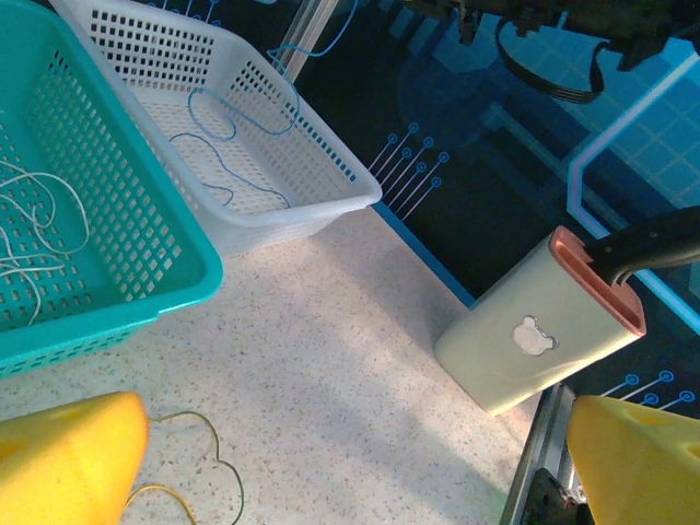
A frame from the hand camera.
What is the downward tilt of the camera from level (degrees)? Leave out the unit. 34
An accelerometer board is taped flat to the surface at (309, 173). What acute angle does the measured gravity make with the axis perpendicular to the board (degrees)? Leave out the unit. 74
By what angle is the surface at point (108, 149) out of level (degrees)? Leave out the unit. 77
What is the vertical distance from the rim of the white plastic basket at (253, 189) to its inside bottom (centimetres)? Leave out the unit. 9.9
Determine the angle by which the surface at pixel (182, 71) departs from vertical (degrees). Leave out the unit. 13
